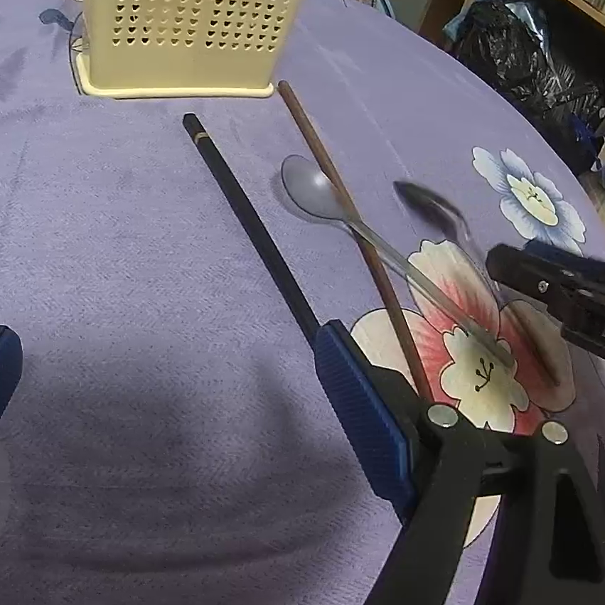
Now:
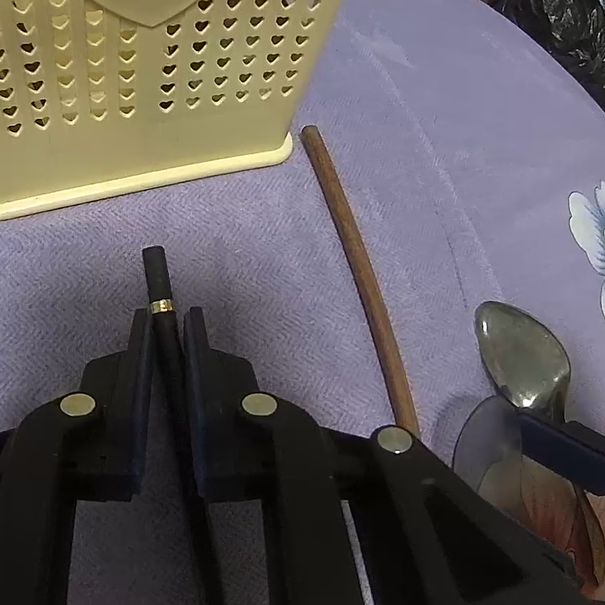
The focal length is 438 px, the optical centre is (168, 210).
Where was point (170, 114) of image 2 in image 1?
[210, 50]
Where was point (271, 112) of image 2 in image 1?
[262, 62]
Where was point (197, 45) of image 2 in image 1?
[229, 12]
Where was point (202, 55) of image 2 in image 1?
[230, 18]
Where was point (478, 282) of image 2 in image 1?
[395, 170]
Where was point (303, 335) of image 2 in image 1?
[281, 164]
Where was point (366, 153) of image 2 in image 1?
[319, 102]
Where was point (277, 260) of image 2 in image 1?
[265, 134]
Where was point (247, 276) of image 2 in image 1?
[248, 137]
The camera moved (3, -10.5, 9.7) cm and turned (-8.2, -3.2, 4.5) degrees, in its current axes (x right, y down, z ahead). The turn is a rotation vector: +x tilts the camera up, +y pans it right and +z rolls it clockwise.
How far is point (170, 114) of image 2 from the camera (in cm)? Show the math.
Same point in image 1: (210, 50)
Lens distortion: too large to triangulate
Depth ≈ 14.0 cm
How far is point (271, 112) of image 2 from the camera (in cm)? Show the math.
Same point in image 1: (262, 62)
Lens distortion: too large to triangulate
Depth ≈ 15.3 cm
